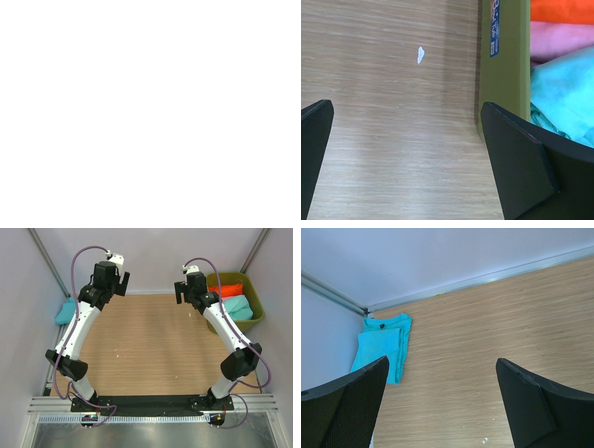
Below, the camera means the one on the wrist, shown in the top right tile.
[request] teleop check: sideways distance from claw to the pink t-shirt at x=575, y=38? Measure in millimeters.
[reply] Close to 234 millimeters to the right.
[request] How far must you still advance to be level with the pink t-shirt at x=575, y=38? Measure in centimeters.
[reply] I'd say 19.2 centimeters.
